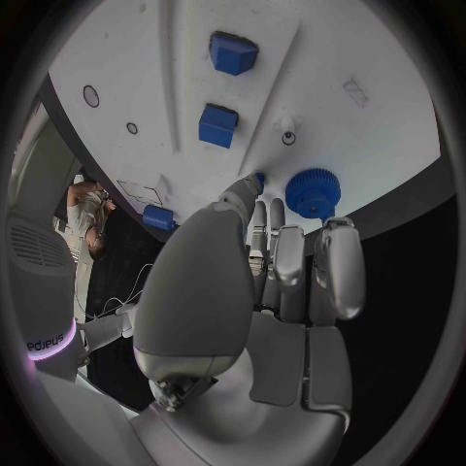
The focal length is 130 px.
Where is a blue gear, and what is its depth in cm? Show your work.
Pixel: (311, 192)
Opposite edges: (307, 218), (317, 168)
Size in the image = √((317 − 307)² + (218 − 168)²) = 51 px
True size ≈ 4.3 cm
Depth = focal length × true size ÷ size in the image = 130 × 4.3 ÷ 51 = 11.0 cm
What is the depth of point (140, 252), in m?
1.270
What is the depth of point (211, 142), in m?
0.072
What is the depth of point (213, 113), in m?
0.065
